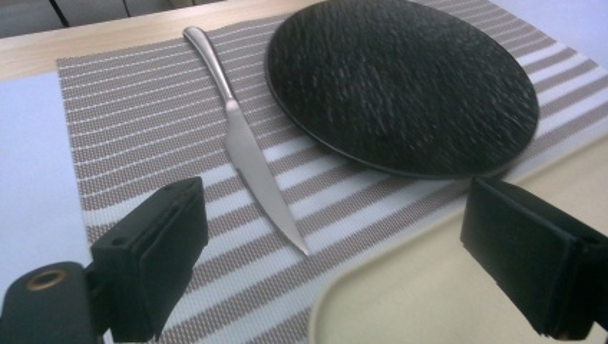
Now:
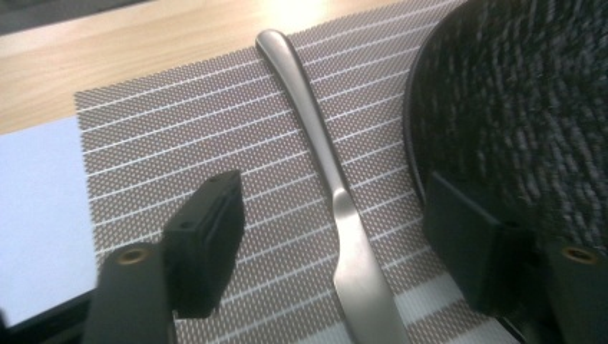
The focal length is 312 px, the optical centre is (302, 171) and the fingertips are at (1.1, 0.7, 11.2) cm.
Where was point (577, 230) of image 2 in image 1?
[368, 110]
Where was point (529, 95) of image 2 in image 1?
[348, 53]
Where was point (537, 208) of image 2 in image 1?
[346, 102]
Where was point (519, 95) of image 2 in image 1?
[342, 53]
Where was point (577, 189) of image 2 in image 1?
[371, 94]
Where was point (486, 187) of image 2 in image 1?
[316, 91]
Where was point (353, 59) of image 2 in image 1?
[245, 42]
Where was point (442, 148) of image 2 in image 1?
[289, 74]
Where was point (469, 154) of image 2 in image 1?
[307, 77]
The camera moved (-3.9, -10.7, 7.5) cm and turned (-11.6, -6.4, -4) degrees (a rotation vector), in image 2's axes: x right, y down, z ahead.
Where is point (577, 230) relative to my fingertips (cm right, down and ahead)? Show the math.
Match in image 1: (368, 110)
Lens distortion: small
With the camera's turn undone = (368, 110) rotated by (11.6, 6.4, 4) degrees = (418, 44)
Parallax in y = 44 - 230 = -186 px
Pixels from centre = 44 - 171 = -127 px
Depth = (focal length × move down - pixels from centre × move ahead) / parallax = (312 × (-10.7) - (-127) × 7.5) / (-186) = (-3338.4 - (-952.5)) / (-186) = -2385.9 / (-186) = 12.8 cm
Right of the camera = (x - centre x) × depth / focal length = (577 - 302) × 12.8 / 312 = 11.3 cm
Down from the camera = (y - centre y) × depth / focal length = (230 - 171) × 12.8 / 312 = 2.4 cm
From the fingertips = (right, down, depth) - fingertips = (11.3, 2.4, 12.8) - (1.1, 0.7, 11.2) = (10.2, 1.7, 1.6) cm
Between the fingers? no
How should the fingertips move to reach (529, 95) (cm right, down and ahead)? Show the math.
Match in image 1: (348, 53)
Lens distortion: small
With the camera's turn undone = (348, 53) rotated by (11.6, 6.4, 4) degrees = (403, -25)
Parallax in x = 403 - 529 = -126 px
Pixels from centre = 403 - 302 = 101 px
Depth = (focal length × move right - pixels from centre × move ahead) / parallax = (312 × (-3.9) - 101 × 7.5) / (-126) = (-1216.8 - 757.5) / (-126) = -1974.3 / (-126) = 15.7 cm
Right of the camera ≈ 11.6 cm
Down from the camera ≈ -3.9 cm
From the fingertips = (right, down, depth) - fingertips = (11.6, -3.9, 15.7) - (1.1, 0.7, 11.2) = (10.5, -4.6, 4.5) cm
Between the fingers? no
